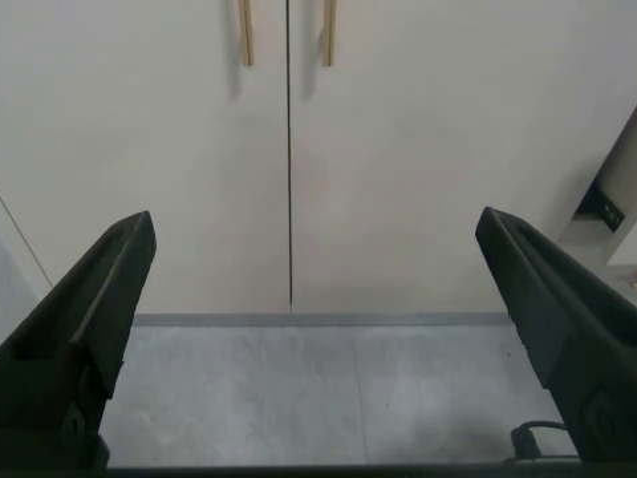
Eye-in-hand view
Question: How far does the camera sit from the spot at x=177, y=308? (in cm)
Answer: roughly 75.3 centimetres

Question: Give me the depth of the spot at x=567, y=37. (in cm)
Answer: roughly 47.1 centimetres

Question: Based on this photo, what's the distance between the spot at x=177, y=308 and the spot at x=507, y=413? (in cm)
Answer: roughly 61.1 centimetres

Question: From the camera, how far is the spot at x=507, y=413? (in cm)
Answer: roughly 77.5 centimetres

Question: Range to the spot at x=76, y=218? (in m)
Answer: roughly 0.606 metres

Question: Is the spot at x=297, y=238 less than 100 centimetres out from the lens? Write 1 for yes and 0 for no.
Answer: 1

